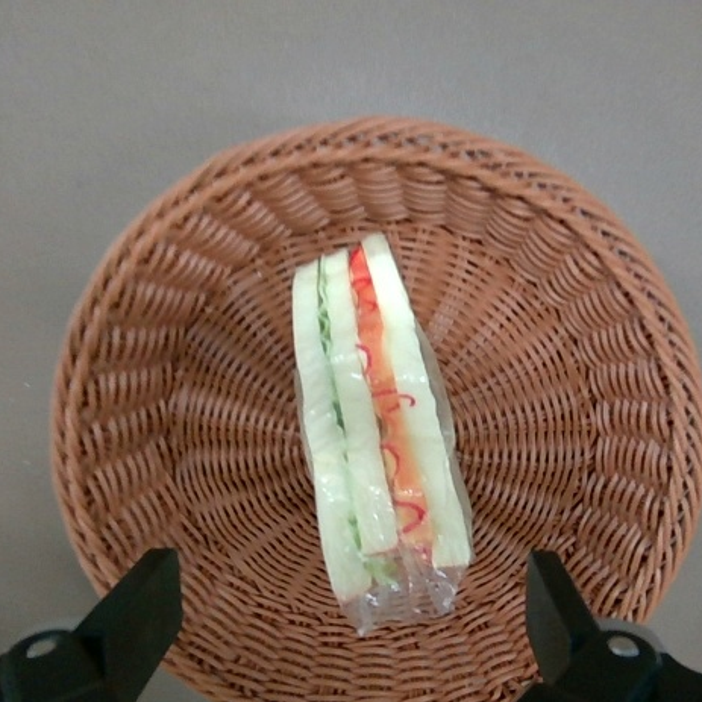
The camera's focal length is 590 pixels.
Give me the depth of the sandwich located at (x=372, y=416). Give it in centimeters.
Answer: 21.5 centimeters
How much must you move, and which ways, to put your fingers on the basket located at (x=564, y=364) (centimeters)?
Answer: right 9.4 centimeters, up 3.4 centimeters, forward 13.7 centimeters
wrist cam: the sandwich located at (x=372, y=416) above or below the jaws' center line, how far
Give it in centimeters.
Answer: up 2.7 centimeters
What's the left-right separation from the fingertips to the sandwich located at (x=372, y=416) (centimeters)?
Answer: right 0.2 centimeters
